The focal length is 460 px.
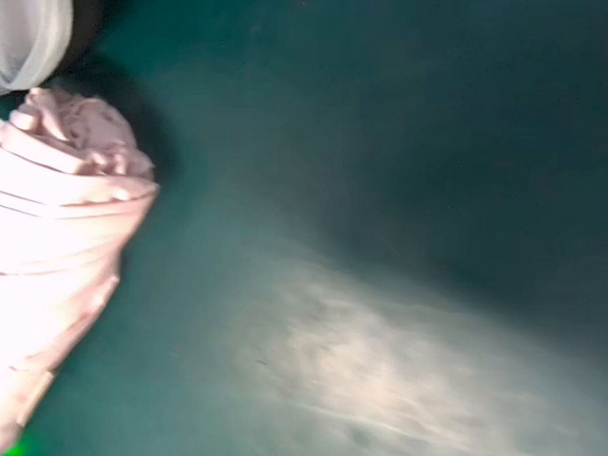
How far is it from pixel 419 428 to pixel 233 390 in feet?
0.230

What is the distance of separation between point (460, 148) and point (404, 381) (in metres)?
0.073

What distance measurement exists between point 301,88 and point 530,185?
0.250 feet

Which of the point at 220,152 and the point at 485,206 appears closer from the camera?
the point at 485,206

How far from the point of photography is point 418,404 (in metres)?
0.159

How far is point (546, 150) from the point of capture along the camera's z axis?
0.472 ft

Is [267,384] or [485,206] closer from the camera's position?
[485,206]

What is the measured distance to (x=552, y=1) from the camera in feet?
0.462

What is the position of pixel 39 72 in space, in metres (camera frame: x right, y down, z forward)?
(-0.100, -0.054, 0.166)

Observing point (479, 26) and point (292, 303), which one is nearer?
point (479, 26)

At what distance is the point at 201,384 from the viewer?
0.601 feet

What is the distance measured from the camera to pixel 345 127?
0.159 metres

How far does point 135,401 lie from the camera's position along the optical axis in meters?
0.194

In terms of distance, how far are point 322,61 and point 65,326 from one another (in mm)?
128

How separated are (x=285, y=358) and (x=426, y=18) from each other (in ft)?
0.378

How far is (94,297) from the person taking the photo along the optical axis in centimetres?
16.7

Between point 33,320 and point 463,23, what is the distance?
0.169m

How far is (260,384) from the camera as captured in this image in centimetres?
17.6

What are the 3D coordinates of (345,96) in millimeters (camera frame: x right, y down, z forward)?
(12, -40, 158)

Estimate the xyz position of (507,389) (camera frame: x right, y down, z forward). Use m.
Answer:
(0.063, 0.048, 0.151)

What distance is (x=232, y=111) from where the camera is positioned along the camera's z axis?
0.170m
